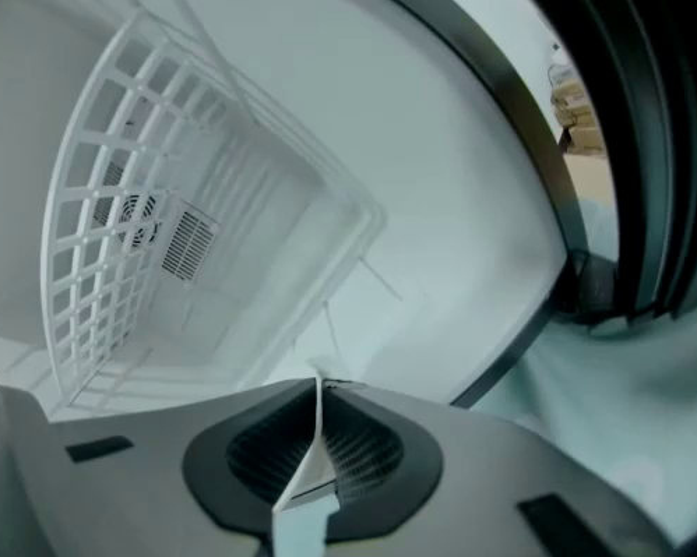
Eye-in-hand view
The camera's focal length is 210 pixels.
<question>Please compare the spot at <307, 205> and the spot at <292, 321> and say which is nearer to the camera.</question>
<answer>spot at <307, 205></answer>
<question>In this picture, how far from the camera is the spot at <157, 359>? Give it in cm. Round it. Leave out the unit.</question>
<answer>22</answer>
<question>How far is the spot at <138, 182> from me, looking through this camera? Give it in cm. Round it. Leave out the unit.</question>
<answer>17</answer>
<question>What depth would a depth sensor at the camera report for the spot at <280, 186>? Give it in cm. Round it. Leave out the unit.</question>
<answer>21</answer>
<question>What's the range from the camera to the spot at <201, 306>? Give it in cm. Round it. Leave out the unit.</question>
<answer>24</answer>
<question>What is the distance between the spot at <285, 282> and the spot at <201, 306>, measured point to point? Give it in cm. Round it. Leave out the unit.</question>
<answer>12</answer>
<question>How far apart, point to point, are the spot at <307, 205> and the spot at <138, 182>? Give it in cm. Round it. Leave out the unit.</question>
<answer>22</answer>
